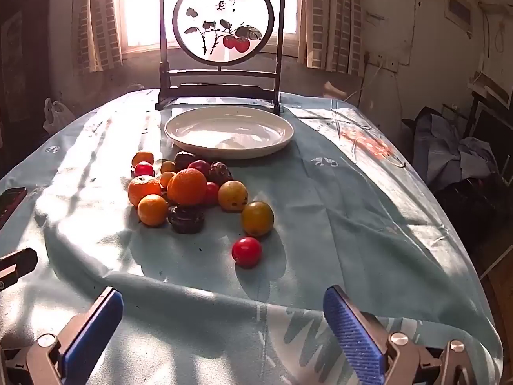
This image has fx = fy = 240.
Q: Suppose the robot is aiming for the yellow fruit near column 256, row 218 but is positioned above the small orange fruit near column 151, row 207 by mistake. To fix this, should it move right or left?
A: right
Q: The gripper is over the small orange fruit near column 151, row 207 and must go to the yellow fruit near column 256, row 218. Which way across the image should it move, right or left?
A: right
